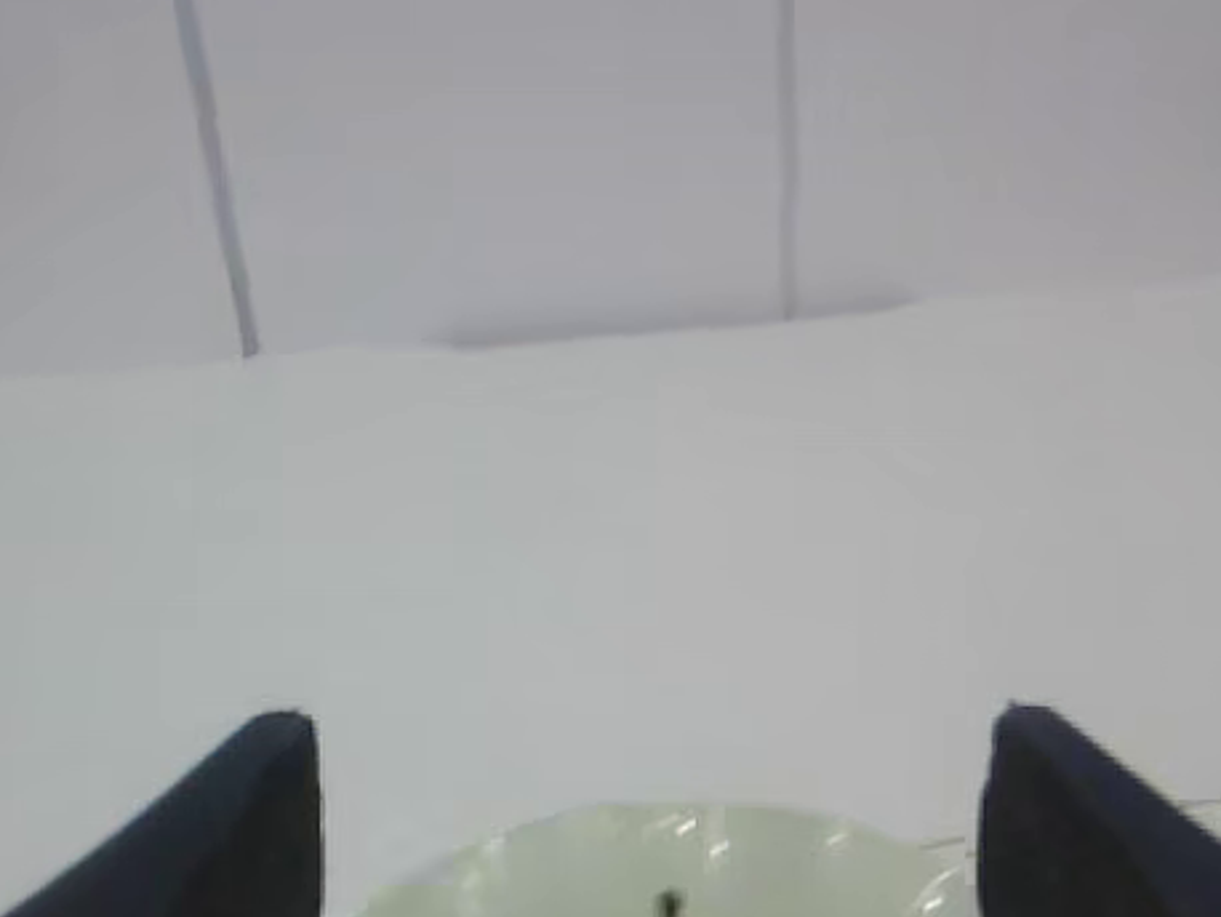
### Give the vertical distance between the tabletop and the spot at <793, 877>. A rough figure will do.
3 centimetres

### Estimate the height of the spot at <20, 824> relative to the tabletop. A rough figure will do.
0 centimetres

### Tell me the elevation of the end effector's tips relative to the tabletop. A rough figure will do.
21 centimetres

